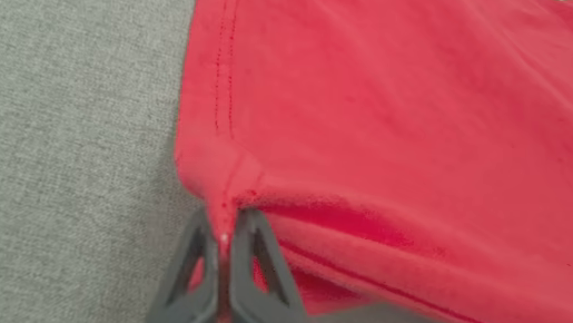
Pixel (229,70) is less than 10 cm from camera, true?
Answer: No
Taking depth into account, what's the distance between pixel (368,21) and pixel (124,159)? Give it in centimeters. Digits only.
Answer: 13.4
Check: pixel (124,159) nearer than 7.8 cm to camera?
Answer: No
